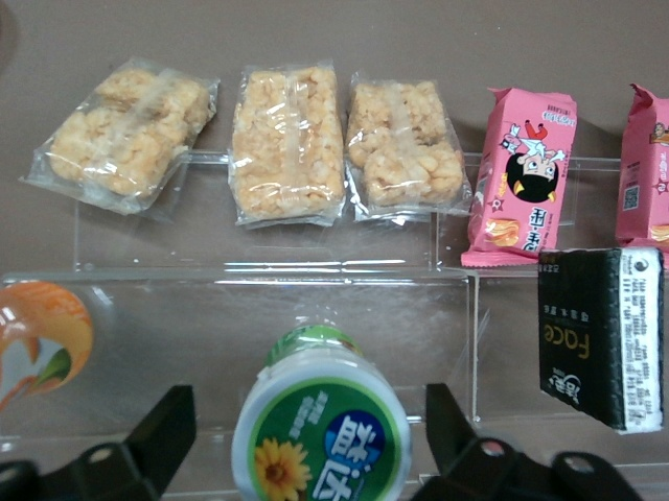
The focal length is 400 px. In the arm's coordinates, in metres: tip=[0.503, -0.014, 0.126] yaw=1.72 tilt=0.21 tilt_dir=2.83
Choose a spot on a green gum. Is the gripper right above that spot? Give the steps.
Green gum: at (322, 427)
Where the gripper would land: (313, 389)
Offset right in the image ≈ 0.002 m
Offset up in the image ≈ -0.001 m
Image right, in the arm's axes = (cos(yaw), sin(yaw)) = (cos(1.72), sin(1.72)) = (-0.149, 0.989)
Image up, in the arm's axes = (-sin(yaw), cos(yaw)) = (-0.989, -0.149)
Move = offset right × image right + offset up × image up = 0.002 × (-0.149, 0.989) + (-0.001) × (-0.989, -0.149) = (0.001, 0.002) m
Target = tip + move = (0.503, -0.014) + (0.001, 0.002) = (0.504, -0.012) m
Length of the move = √(0.001² + 0.002²) = 0.002 m
Lined up (within 0.02 m)? 0.002 < 0.02, so yes
